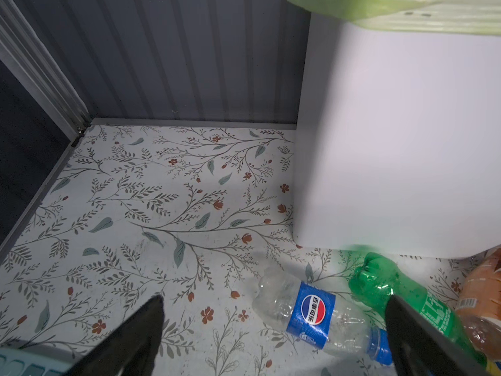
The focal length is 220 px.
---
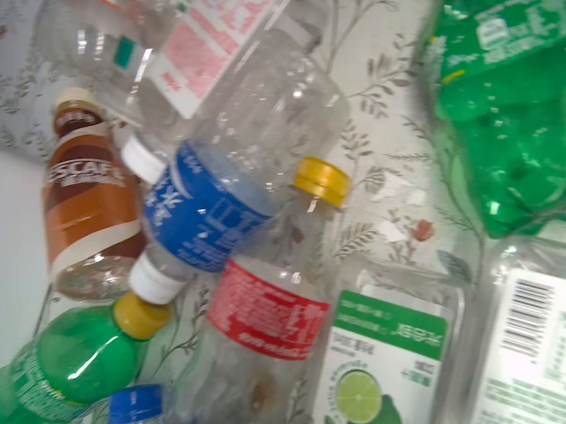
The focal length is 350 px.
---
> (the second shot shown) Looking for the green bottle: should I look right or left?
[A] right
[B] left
B
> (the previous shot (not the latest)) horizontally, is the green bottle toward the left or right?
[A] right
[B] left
A
